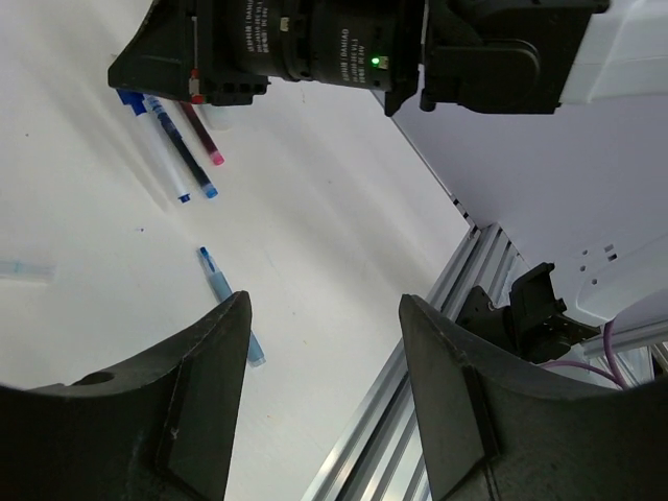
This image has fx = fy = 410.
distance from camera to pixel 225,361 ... 0.110 m
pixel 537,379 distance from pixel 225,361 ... 0.076 m
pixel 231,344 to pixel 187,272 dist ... 0.220 m
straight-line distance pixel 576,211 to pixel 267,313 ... 0.586 m
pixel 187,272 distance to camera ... 0.317 m
